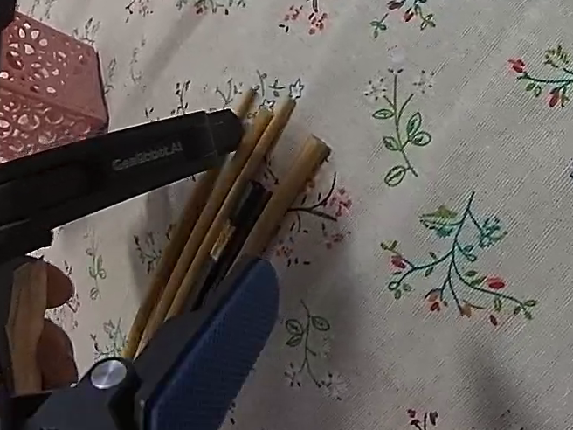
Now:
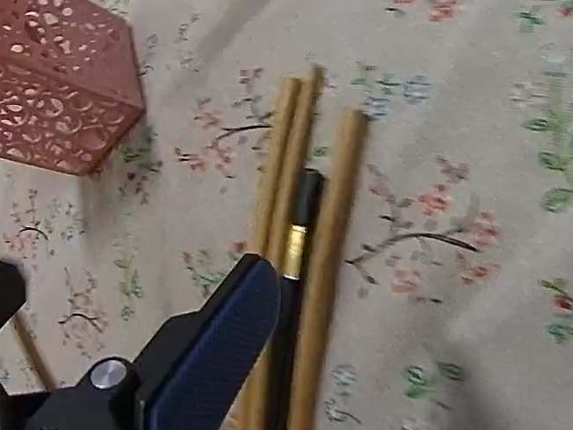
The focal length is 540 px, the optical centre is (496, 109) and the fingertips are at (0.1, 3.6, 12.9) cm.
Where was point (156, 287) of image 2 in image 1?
[115, 268]
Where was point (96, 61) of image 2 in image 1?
[68, 83]
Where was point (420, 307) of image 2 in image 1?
[295, 268]
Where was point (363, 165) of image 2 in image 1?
[257, 155]
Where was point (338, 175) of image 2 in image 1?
[239, 165]
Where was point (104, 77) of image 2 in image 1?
[74, 96]
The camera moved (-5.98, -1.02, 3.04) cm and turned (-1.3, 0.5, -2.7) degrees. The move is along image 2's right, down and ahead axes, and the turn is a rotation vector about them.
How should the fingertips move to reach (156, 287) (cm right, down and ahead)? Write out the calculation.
Same point in image 1: (115, 268)
Lens distortion: too large to triangulate
Estimated depth ≈ 20.3 cm
Right of the camera ≈ -15.7 cm
Down from the camera ≈ 8.2 cm
Offset = (right, down, depth) − fingertips = (-15.7, 8.2, 20.3) − (0.1, 3.6, 12.9) = (-15.8, 4.6, 7.4) cm
Between the fingers? no
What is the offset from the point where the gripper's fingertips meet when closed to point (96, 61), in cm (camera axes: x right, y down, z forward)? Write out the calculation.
Same point in image 1: (68, 83)
Lens distortion: too large to triangulate
Estimated depth ≈ 21.4 cm
Right of the camera ≈ -19.9 cm
Down from the camera ≈ -2.4 cm
Offset = (right, down, depth) − fingertips = (-19.9, -2.4, 21.4) − (0.1, 3.6, 12.9) = (-20.0, -6.0, 8.5) cm
Between the fingers? no
